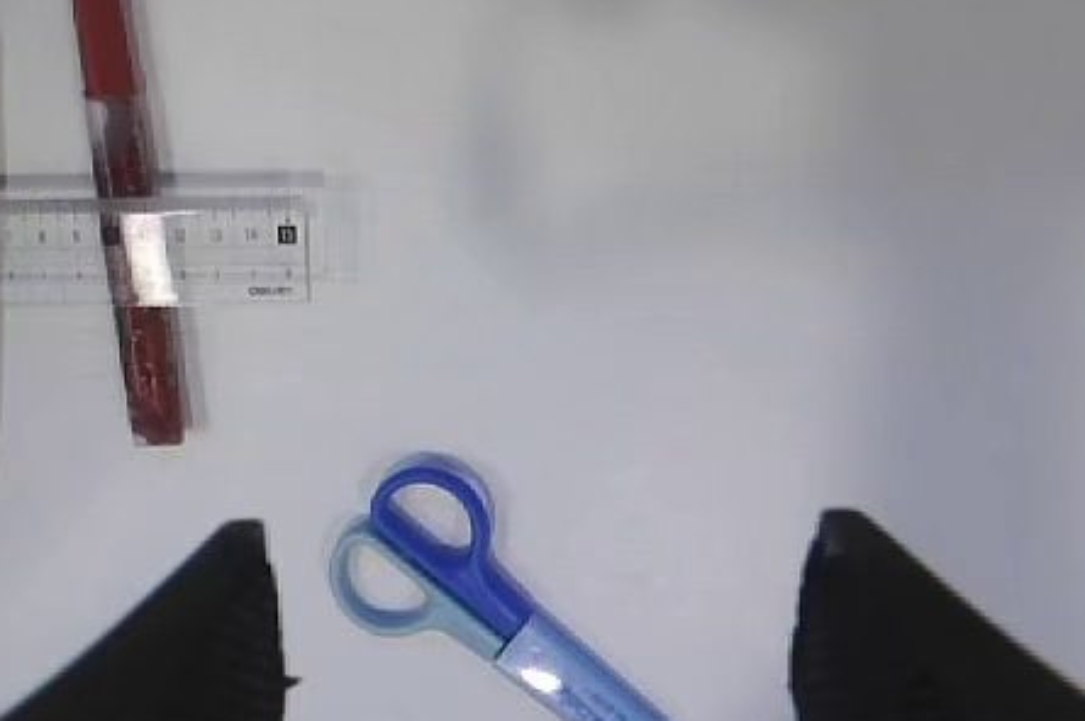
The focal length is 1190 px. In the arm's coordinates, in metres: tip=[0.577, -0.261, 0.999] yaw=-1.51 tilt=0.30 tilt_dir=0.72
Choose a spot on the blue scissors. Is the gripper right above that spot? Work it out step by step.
Blue scissors: at (515, 632)
Spot straight below the gripper: (656, 252)
Error right in the picture ≈ -0.035 m
Error up in the picture ≈ -0.105 m
Picture right, in the arm's axes = (cos(yaw), sin(yaw)) = (cos(-1.51), sin(-1.51)) = (0.061, -0.998)
Picture up, in the arm's axes = (-sin(yaw), cos(yaw)) = (0.998, 0.061)
Move = error right * picture right + error up * picture up = -0.035 * (0.061, -0.998) + (-0.105) * (0.998, 0.061) = (-0.107, 0.029) m
New position = tip + move = (0.577, -0.261) + (-0.107, 0.029) = (0.470, -0.232) m
Length of the move = sqrt((-0.107)^2 + 0.029^2) = 0.111 m
Lined up (within 0.02 m)? 0.111 >= 0.02, so no
